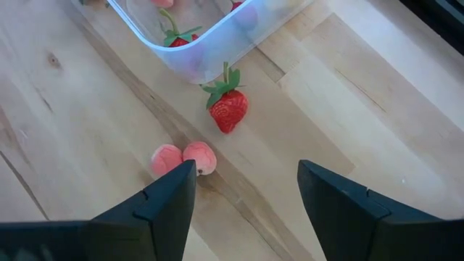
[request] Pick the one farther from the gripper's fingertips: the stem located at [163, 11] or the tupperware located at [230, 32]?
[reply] stem
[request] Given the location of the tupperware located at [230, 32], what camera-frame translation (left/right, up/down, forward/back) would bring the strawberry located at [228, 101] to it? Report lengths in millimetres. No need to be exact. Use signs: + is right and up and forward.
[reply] 2, 40, -30
